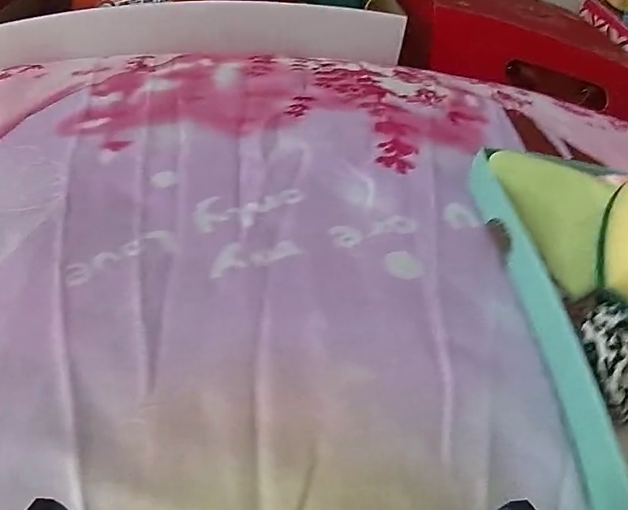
Guess how far the tray at (x=574, y=374) is from the lens. I need it in centimeters.
17.9 cm.
Is the spot at pixel (x=150, y=360) more remote from the camera than the spot at pixel (x=62, y=173)?
Nope.
How far away from the viewer does the spot at pixel (x=109, y=176) sit? I need it in centimeters.
25.8 cm.
Is the spot at pixel (x=114, y=310) farther from the camera than the spot at pixel (x=362, y=117), or is it the other way around?
The spot at pixel (x=362, y=117).
How far does the spot at pixel (x=251, y=65) lie from the point of view of this shot? I need it in centimeters.
38.3 cm.
